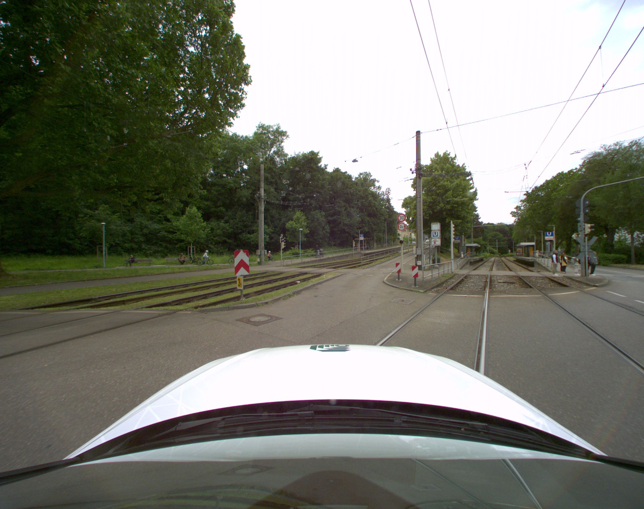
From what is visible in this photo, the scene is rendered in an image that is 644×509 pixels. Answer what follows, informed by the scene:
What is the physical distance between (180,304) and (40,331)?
3.22 m

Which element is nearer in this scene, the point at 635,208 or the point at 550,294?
the point at 550,294

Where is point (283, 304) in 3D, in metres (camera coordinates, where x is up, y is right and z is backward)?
(-1.51, -1.28, -7.14)

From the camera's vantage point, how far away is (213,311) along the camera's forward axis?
645cm

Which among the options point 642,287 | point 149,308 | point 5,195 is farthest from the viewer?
point 5,195

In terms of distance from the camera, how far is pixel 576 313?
604 cm

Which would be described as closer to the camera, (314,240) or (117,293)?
(117,293)

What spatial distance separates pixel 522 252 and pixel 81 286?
78822mm

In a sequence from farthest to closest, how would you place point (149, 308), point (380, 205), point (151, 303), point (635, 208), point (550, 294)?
point (380, 205)
point (635, 208)
point (550, 294)
point (151, 303)
point (149, 308)

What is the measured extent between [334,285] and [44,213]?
35.6 metres

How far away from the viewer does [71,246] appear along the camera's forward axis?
2862 cm

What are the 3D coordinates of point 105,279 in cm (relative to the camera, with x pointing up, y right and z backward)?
(-152, -1275, -1390)

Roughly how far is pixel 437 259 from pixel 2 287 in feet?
99.4

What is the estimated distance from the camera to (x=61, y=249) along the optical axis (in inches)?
1126

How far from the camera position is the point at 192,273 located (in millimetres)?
17765

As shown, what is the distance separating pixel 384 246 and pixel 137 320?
201ft

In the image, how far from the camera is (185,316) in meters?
5.88

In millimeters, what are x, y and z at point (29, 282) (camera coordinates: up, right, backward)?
(-1433, -14782, -11984)

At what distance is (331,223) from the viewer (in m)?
45.8

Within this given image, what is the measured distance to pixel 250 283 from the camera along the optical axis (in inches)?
476

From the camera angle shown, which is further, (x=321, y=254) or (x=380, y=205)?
(x=380, y=205)

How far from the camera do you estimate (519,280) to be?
1540cm

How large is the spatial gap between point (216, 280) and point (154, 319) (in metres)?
9.13
